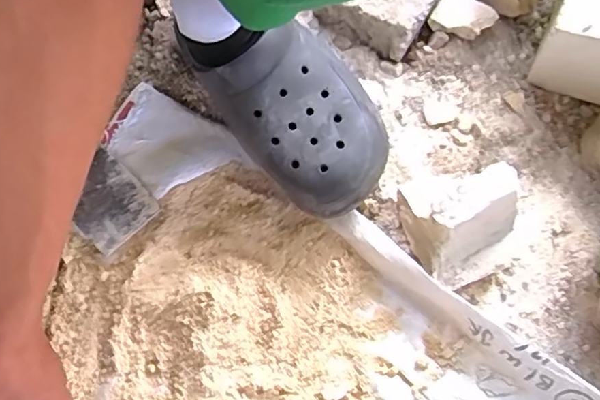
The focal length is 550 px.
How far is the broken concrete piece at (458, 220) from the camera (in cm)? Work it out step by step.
Edges: (397, 214), (520, 187)
Physical span ≈ 10.6 cm
Span in pixels = √((520 - 397)² + (214 - 187)²) = 126 px
Depth = focal length · physical span / span in pixels = 550 · 10.6 / 126 = 46.3 cm
